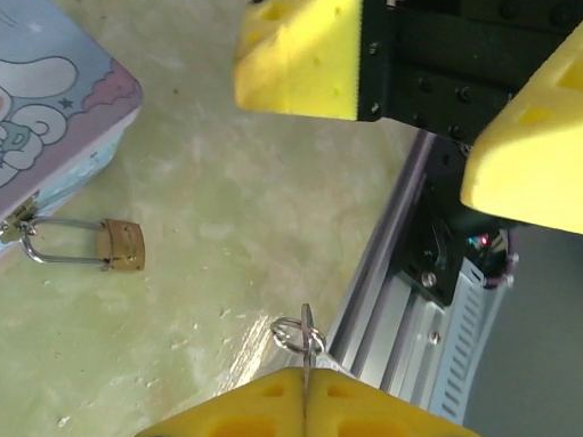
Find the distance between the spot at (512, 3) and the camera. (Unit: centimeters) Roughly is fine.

14 cm from the camera.

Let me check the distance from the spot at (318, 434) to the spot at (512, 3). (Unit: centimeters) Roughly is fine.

It comes to 14 cm.

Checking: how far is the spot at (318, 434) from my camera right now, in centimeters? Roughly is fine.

Somewhere near 7 cm.

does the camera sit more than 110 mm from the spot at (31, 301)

yes

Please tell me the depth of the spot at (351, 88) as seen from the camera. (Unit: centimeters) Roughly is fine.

Roughly 17 cm.

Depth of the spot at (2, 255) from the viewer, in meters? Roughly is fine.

Roughly 0.24 m from the viewpoint.

